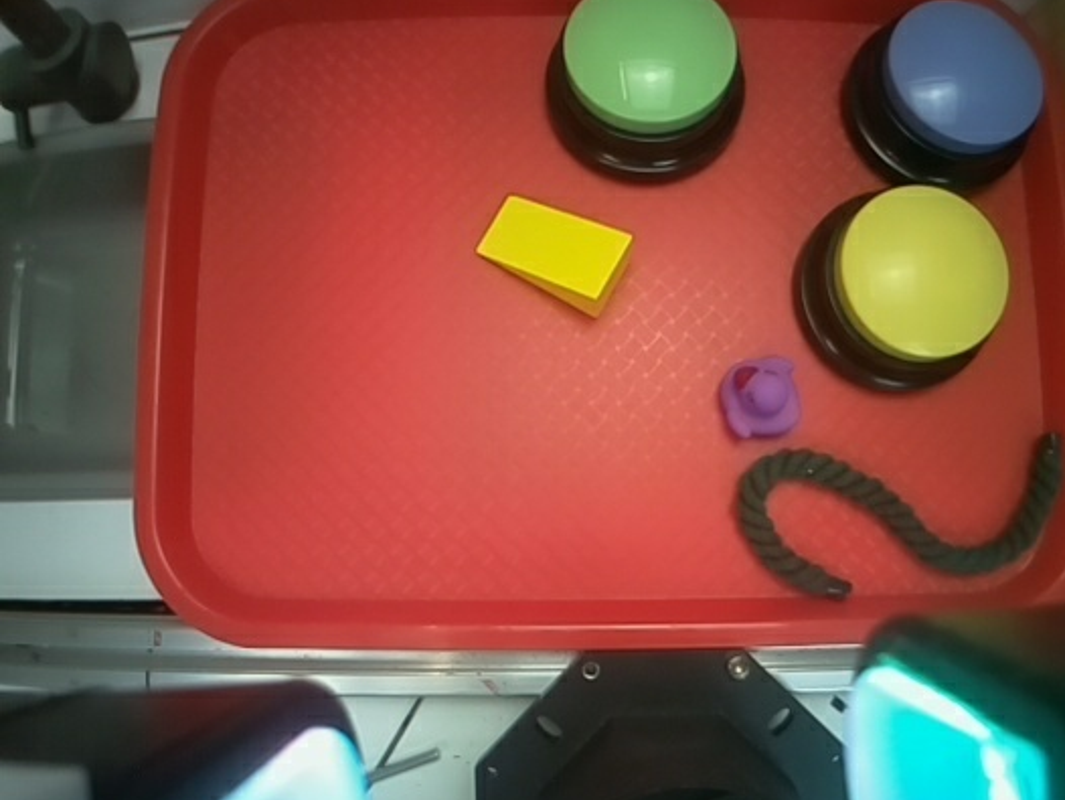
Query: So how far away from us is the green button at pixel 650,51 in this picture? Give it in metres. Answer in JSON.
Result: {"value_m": 0.259}
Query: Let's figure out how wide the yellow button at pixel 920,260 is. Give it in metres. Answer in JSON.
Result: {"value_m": 0.066}
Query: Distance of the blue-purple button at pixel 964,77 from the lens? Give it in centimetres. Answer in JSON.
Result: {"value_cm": 25.4}
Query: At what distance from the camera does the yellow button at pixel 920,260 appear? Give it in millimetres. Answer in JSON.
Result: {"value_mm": 248}
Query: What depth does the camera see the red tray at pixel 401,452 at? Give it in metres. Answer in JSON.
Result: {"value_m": 0.284}
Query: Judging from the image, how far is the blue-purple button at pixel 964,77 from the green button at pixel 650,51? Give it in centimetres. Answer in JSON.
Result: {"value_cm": 12.6}
